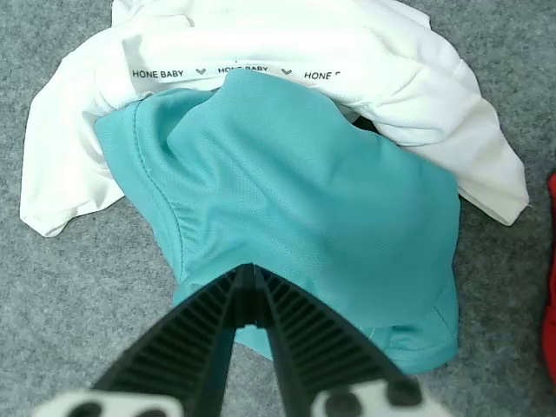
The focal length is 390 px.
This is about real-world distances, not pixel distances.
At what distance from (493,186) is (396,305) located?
0.293 feet

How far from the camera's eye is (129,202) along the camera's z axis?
253mm

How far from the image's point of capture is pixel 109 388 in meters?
0.078

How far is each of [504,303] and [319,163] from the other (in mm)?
141

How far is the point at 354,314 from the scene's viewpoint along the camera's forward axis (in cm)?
19.1

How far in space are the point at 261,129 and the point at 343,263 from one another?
7.1cm

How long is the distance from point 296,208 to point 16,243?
20.0 cm

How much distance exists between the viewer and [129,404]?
7.3 cm

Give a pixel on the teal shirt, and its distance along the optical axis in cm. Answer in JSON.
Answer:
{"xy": [296, 190], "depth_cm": 17.6}

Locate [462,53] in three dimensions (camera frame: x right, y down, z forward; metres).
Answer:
(0.112, -0.094, 0.236)

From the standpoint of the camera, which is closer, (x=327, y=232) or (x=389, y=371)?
(x=389, y=371)

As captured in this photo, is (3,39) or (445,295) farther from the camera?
(3,39)

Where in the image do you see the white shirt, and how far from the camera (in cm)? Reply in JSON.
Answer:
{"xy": [287, 52], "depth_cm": 19.4}

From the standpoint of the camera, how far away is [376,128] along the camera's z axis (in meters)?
0.222

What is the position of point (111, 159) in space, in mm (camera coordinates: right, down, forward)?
(-85, -26, 203)

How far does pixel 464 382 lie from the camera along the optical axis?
0.738ft

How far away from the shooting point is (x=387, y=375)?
0.270ft

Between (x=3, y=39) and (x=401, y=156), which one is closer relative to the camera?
(x=401, y=156)

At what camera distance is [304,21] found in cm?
19.3
